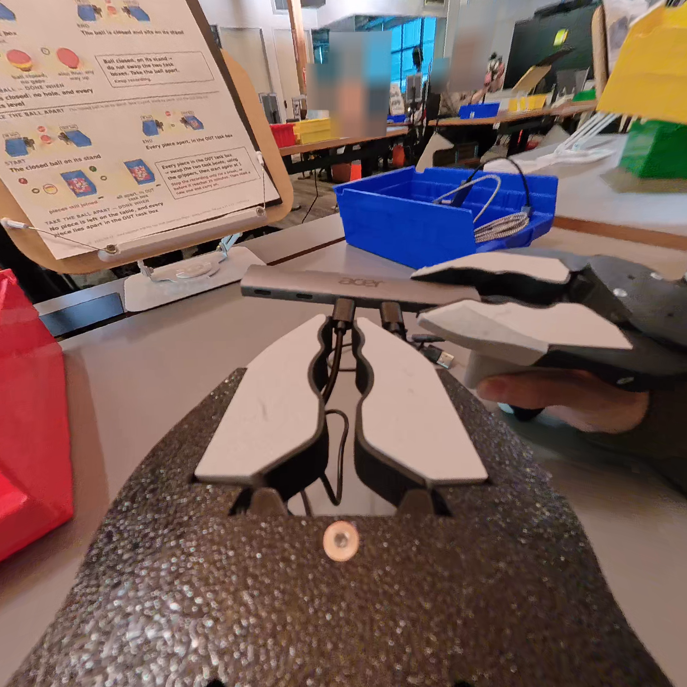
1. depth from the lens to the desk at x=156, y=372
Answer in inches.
12.6
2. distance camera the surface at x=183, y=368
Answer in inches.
12.6
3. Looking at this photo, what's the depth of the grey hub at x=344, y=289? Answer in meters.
0.146
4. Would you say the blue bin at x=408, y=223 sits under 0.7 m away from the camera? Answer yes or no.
Yes.
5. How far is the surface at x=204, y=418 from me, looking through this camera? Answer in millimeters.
76
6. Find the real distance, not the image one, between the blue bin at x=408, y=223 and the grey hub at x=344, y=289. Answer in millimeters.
321
